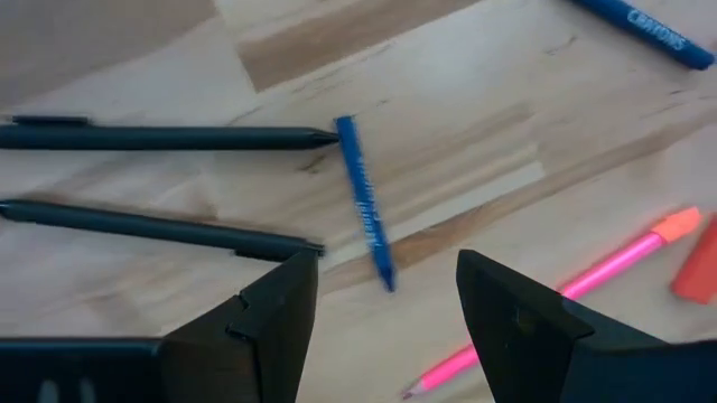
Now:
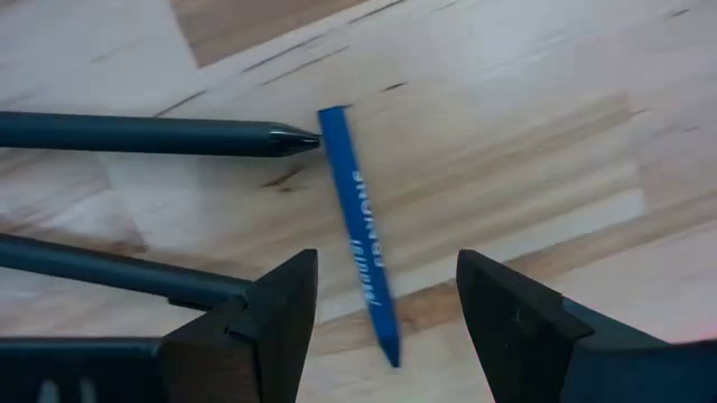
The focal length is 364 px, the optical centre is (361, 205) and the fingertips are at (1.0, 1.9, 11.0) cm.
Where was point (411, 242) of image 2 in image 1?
[399, 203]
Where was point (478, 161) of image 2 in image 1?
[439, 147]
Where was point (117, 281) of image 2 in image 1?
[201, 240]
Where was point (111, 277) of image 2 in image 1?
[197, 237]
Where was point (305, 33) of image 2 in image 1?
[327, 69]
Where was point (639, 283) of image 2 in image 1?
[545, 225]
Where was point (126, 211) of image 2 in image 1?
[204, 191]
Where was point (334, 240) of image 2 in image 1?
[346, 204]
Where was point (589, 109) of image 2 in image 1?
[505, 111]
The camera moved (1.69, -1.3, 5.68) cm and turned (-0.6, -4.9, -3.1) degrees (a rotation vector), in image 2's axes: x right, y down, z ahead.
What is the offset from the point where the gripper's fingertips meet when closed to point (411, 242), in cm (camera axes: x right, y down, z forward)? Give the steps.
In image 1: (399, 203)
Lens distortion: small
With the camera's turn undone = (399, 203) rotated by (0.6, 4.9, 3.1) degrees = (431, 202)
Shift in y = 202 - 242 = -40 px
Pixels from centre = 202 - 205 = -3 px
Depth = (focal length * move down - pixels from centre * move ahead) / shift = (364 * (-1.3) - (-3) * 5.68) / (-40) = (-473.2 - (-17.04)) / (-40) = -456.16 / (-40) = 11.4 cm
Right of the camera = (x - centre x) * depth / focal length = (411 - 361) * 11.4 / 364 = 1.6 cm
Down from the camera = (y - centre y) * depth / focal length = (242 - 205) * 11.4 / 364 = 1.2 cm
From the fingertips = (right, down, depth) - fingertips = (1.6, 1.2, 11.4) - (1.0, 1.9, 11.0) = (0.6, -0.7, 0.4) cm
Between the fingers? maybe
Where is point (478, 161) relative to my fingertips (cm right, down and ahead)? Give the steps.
In image 1: (439, 147)
Lens distortion: small
With the camera's turn undone = (439, 147) rotated by (0.6, 4.9, 3.1) degrees = (476, 147)
Shift in y = 147 - 161 = -14 px
Pixels from centre = 147 - 205 = -58 px
Depth = (focal length * move down - pixels from centre * move ahead) / shift = (364 * (-1.3) - (-58) * 5.68) / (-14) = (-473.2 - (-329.44)) / (-14) = -143.76 / (-14) = 10.3 cm
Right of the camera = (x - centre x) * depth / focal length = (478 - 361) * 10.3 / 364 = 3.3 cm
Down from the camera = (y - centre y) * depth / focal length = (161 - 205) * 10.3 / 364 = -1.2 cm
From the fingertips = (right, down, depth) - fingertips = (3.3, -1.2, 10.3) - (1.0, 1.9, 11.0) = (2.3, -3.1, -0.7) cm
Between the fingers? no
